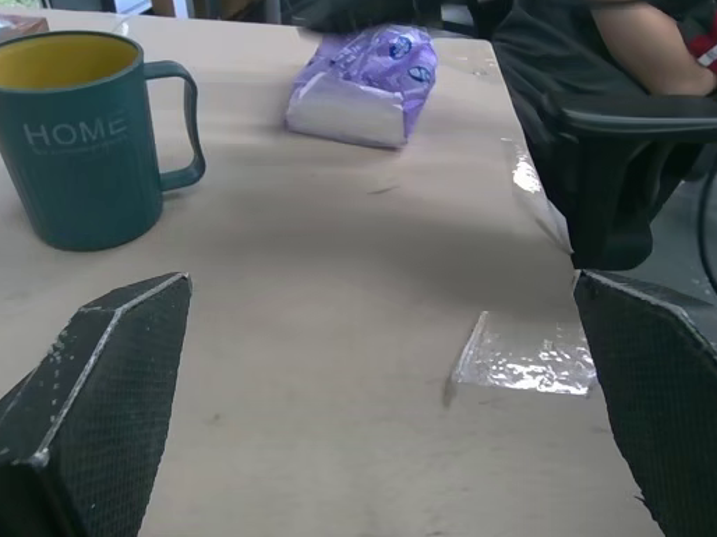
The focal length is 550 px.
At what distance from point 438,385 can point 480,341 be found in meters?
0.035

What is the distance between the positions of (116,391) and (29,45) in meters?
0.269

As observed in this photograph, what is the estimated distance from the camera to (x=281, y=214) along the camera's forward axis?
12.51 inches

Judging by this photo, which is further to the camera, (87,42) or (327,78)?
(327,78)

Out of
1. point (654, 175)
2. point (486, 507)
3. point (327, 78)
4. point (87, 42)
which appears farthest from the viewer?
point (654, 175)

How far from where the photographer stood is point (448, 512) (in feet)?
0.625

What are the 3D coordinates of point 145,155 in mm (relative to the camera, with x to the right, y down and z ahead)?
(-112, -60, 283)

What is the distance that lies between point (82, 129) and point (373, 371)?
0.171 m

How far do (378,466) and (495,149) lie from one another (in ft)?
0.863

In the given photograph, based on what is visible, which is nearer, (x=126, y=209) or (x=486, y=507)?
(x=486, y=507)

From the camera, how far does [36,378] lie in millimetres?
62

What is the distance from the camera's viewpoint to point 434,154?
15.07 inches

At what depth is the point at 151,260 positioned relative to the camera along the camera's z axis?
11.00 inches

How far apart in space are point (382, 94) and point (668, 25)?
74.8cm

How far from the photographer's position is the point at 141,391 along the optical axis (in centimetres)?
7.5

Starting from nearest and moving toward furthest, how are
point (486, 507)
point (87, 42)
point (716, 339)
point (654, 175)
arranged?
point (716, 339) < point (486, 507) < point (87, 42) < point (654, 175)

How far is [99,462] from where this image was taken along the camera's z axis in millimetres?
64

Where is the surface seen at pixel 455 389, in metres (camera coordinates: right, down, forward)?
(0.040, 0.050, 0.231)

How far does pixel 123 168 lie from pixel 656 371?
259 mm

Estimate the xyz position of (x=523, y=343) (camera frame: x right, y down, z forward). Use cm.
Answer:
(7.5, 3.4, 25.4)

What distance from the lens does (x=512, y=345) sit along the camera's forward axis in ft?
0.830

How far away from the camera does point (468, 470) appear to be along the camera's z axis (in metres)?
0.203

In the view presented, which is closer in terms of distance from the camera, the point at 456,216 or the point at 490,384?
the point at 490,384
